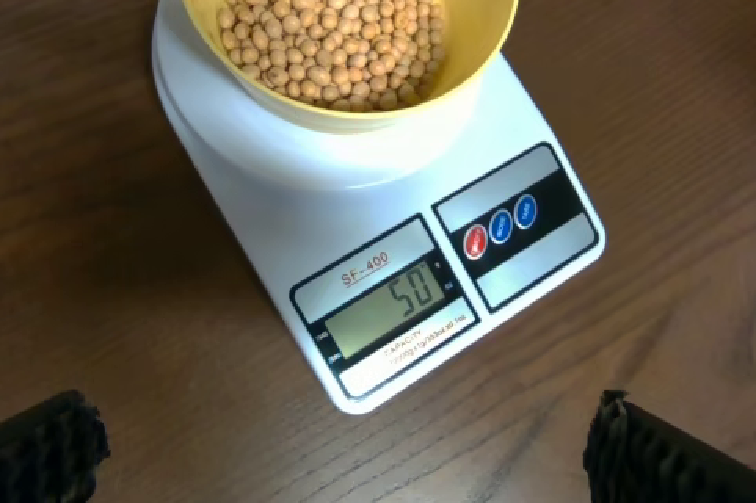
Projected onto the approach axis, the distance from the fingertips to the pale yellow bowl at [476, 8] comes to 149 millimeters.
The off-center distance of the white digital scale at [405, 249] from the gripper centerline is 25 millimeters right.
In this image, the pale yellow bowl sits on the gripper's right.
Moving straight along its axis, the tool tip reaches the level of the white digital scale after 128 millimeters.
Measured against the claw, the display lies right.
